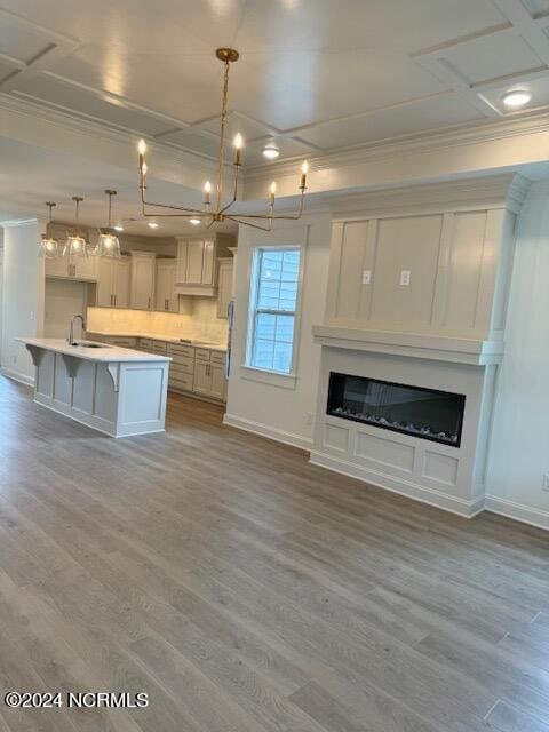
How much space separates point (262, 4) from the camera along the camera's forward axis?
91.4 inches

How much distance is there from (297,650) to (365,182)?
3553 mm

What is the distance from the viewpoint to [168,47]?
2.78 m

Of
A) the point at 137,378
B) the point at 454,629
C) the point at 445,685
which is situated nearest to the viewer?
the point at 445,685

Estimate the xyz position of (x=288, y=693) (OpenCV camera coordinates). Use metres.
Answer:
(0.06, 1.30, 1.98)

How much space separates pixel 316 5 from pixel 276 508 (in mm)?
3153

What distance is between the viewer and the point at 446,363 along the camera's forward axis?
4062 millimetres

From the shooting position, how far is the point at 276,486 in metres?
4.28

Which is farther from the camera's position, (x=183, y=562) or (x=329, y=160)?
(x=329, y=160)

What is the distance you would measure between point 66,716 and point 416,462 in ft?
10.4

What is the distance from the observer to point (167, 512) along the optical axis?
3.58 metres

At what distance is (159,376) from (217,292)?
2.74 m

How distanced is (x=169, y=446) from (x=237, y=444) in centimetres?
74

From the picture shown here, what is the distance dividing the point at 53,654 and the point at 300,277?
422 centimetres

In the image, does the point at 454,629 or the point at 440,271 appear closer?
the point at 454,629

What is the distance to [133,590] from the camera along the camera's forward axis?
2596mm

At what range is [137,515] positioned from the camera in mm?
3506

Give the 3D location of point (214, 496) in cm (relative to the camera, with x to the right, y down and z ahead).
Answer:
(-48, 104, 395)

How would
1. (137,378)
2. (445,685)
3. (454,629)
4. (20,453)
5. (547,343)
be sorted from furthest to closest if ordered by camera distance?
(137,378), (20,453), (547,343), (454,629), (445,685)

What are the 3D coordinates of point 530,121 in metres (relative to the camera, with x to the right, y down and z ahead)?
(1.71, -1.64, 3.34)

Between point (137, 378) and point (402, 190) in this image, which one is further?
point (137, 378)

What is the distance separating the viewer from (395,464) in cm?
442

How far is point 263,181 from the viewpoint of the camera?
498 cm
